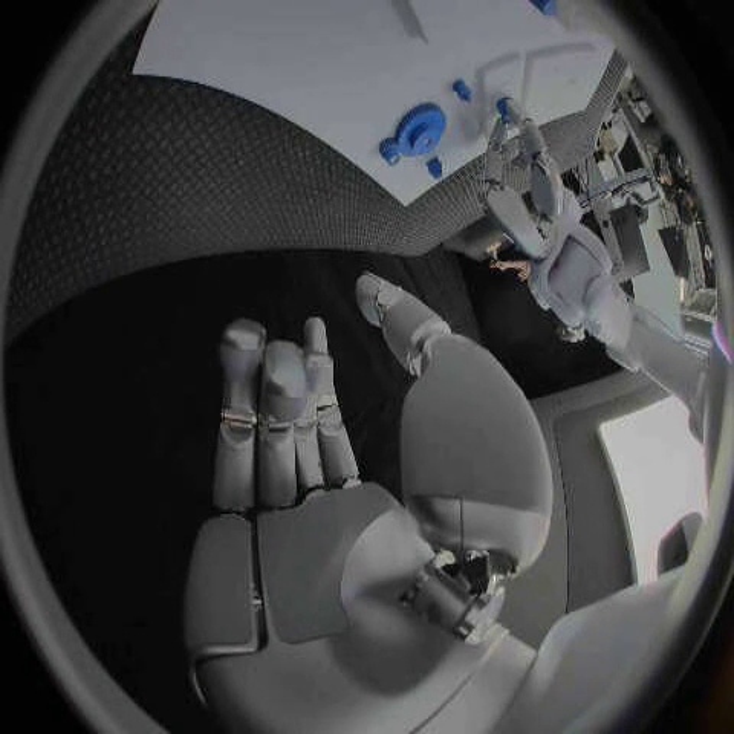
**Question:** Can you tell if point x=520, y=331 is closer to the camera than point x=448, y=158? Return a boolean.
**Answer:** false

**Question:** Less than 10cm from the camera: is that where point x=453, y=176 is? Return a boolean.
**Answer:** false

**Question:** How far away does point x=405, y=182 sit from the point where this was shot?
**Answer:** Roughly 26.8cm.

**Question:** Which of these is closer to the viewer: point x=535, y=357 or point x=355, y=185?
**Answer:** Looks like point x=355, y=185.

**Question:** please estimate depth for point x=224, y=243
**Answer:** It's roughly 20.1cm from the lens.

